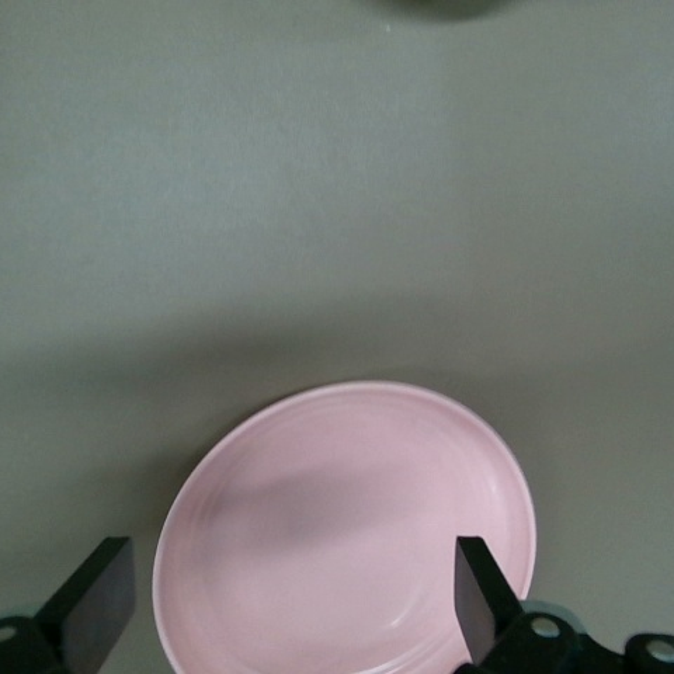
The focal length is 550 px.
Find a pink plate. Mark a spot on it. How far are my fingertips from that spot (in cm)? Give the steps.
Where the fingertips would meet: pixel (295, 548), depth ≈ 16.4 cm
Pink plate: pixel (305, 558), depth ≈ 29.0 cm
Forward = object depth - fingertip depth = 29.0 - 16.4 = 12.6 cm
Right of the fingertips ≈ -0.3 cm
Down from the fingertips ≈ 5.3 cm
Total distance = √(forward² + right² + down²) = √(12.6² + (-0.3)² + 5.3²) = 13.7 cm
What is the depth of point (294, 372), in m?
0.275
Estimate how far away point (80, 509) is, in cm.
26.4
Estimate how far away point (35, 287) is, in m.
0.245
